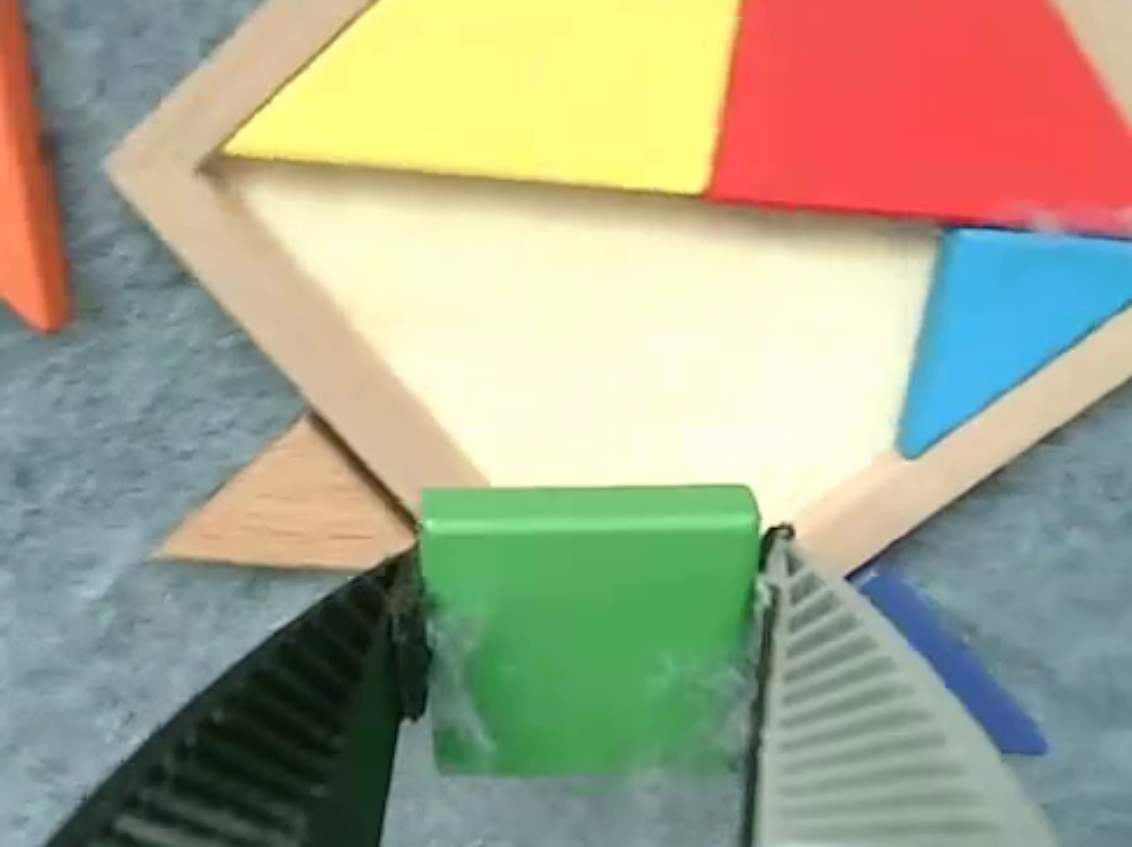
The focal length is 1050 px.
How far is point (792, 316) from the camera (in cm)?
15.9
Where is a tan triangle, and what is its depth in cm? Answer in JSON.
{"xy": [283, 519], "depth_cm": 16.6}
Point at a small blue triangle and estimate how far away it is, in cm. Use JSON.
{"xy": [1011, 323], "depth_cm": 15.1}
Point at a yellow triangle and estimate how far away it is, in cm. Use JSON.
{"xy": [544, 43], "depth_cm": 14.2}
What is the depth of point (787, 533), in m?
0.133
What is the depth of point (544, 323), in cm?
16.2
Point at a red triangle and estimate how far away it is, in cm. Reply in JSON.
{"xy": [906, 57], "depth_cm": 14.1}
